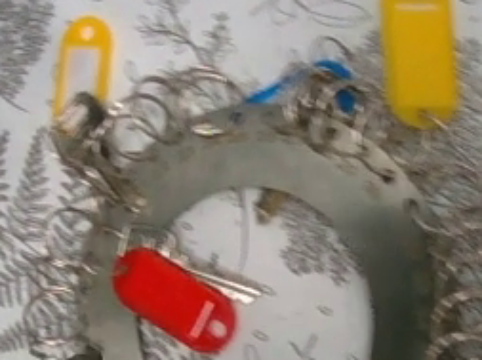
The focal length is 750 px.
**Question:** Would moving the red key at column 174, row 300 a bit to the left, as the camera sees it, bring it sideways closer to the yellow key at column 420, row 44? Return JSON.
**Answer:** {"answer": "no"}

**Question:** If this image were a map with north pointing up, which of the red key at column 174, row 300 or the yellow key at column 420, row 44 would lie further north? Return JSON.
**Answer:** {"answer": "the yellow key"}

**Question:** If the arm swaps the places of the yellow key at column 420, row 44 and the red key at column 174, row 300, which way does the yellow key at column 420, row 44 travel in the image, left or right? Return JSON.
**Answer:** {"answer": "left"}

